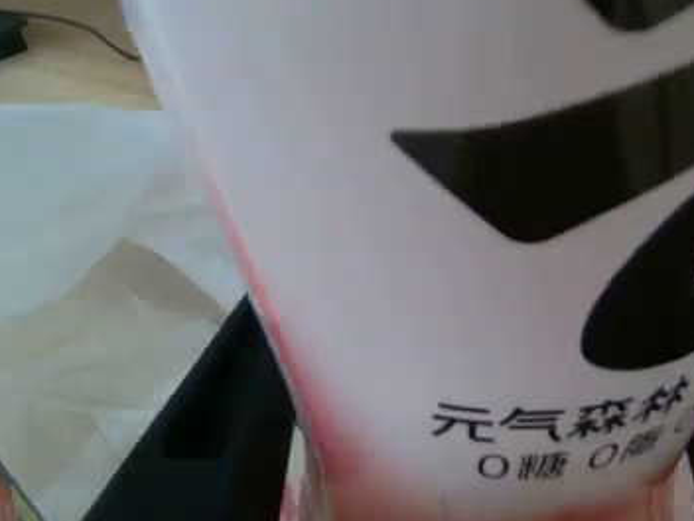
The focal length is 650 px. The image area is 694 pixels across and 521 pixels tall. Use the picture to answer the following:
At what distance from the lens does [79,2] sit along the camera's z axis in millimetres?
484

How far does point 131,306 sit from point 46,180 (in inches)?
1.80

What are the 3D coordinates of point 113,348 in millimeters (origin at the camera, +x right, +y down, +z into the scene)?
(-71, 28, 212)

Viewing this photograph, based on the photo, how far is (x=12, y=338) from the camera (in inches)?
8.21

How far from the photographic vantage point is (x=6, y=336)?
208 mm

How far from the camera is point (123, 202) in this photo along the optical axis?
22.3cm

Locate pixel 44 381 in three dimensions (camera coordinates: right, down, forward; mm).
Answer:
(-88, 36, 202)

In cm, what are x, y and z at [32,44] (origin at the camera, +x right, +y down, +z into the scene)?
(-19.3, -13.4, 44.0)

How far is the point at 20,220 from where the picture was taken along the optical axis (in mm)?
205

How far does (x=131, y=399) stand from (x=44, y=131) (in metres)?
0.083

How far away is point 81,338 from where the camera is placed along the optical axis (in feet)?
0.701

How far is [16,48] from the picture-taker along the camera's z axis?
432 millimetres

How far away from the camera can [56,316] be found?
21.5cm

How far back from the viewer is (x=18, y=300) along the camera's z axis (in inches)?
8.27
